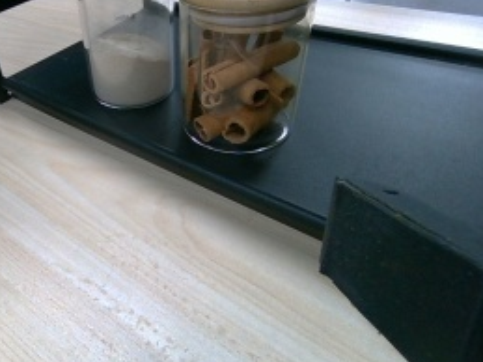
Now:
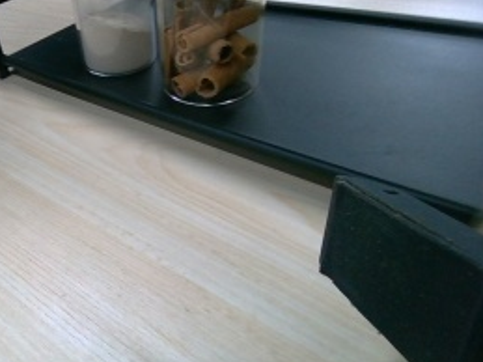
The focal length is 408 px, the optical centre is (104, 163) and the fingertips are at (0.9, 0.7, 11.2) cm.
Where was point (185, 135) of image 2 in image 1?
[211, 189]
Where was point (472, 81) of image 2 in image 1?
out of view
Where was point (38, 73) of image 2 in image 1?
[40, 102]
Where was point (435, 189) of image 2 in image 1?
out of view
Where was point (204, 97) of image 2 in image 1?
[231, 143]
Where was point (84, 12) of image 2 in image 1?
[95, 34]
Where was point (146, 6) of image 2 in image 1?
[164, 23]
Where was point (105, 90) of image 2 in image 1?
[117, 130]
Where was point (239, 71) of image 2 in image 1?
[274, 114]
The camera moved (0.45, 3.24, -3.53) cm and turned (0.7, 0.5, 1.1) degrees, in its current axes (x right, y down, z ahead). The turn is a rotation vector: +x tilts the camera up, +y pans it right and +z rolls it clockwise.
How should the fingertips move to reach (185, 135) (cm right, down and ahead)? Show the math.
Same point in image 1: (211, 189)
Lens distortion: small
Corrected for the turn = (211, 189) rotated by (-0.7, -0.5, -1.1) degrees = (208, 192)
Parallax in y = 192 - 135 = 57 px
Pixels from centre = 192 - 163 = 29 px
Depth = (focal length × move down - pixels from centre × move ahead) / parallax = (408 × 3.24 - 29 × (-3.53)) / 57 = (1321.92 - (-102.37)) / 57 = 1424.29 / 57 = 25.0 cm
Right of the camera = (x - centre x) × depth / focal length = (185 - 104) × 25.0 / 408 = 5.0 cm
Down from the camera = (y - centre y) × depth / focal length = (135 - 163) × 25.0 / 408 = -1.7 cm
Offset = (right, down, depth) - fingertips = (5.0, -1.7, 25.0) - (0.9, 0.7, 11.2) = (4.1, -2.4, 13.8) cm
Is that point where the fingertips would close? no
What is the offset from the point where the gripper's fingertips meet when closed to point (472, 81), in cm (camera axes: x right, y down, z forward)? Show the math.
Same point in image 1: out of view, so can't triangulate
Estimated depth ≈ 23.9 cm
Right of the camera ≈ 21.8 cm
Down from the camera ≈ -4.9 cm
Offset = (right, down, depth) - fingertips = (21.8, -4.9, 23.9) - (0.9, 0.7, 11.2) = (20.9, -5.6, 12.7) cm
Is that point where the fingertips would close? no
